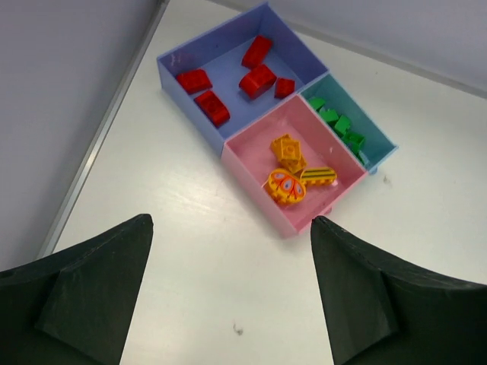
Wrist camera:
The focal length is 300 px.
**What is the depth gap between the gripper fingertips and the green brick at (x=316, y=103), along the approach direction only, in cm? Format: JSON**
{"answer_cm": 35.0}

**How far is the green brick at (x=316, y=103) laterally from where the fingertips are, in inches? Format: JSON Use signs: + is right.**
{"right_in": 5.3}

